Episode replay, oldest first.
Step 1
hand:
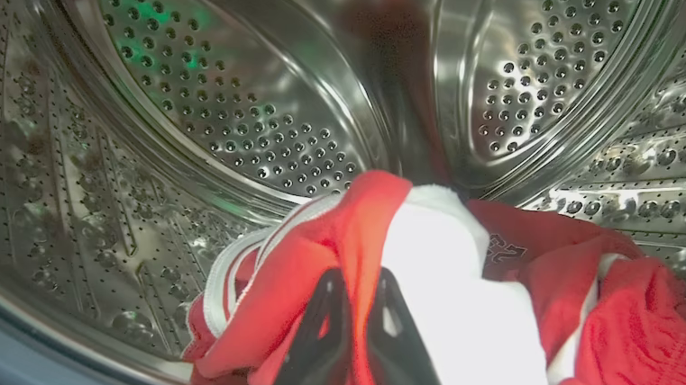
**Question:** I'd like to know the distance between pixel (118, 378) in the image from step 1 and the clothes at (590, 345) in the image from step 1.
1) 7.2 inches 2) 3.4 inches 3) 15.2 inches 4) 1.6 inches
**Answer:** 1

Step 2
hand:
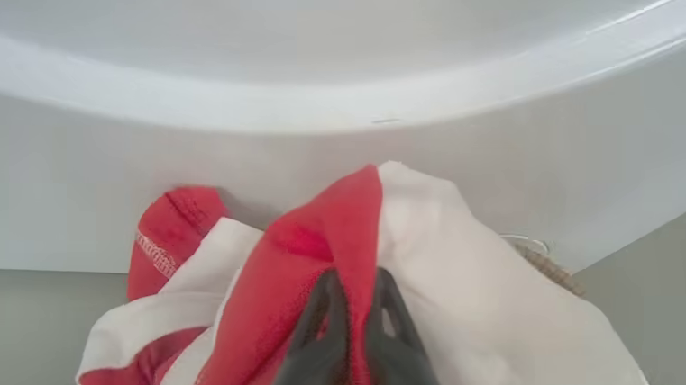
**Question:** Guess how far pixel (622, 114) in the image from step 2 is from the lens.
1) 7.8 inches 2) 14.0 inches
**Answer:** 1

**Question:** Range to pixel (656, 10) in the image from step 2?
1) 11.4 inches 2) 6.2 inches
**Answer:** 2

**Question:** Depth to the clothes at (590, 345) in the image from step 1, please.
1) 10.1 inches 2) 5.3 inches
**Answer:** 2

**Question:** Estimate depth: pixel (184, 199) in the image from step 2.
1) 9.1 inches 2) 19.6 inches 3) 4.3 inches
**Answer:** 1

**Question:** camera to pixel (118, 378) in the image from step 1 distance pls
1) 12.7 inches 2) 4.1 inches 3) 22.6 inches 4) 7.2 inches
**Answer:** 4

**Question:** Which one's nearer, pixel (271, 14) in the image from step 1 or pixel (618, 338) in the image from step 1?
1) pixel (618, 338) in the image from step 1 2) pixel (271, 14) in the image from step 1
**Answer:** 1

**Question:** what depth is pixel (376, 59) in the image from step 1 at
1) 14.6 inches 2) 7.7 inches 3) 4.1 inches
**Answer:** 1

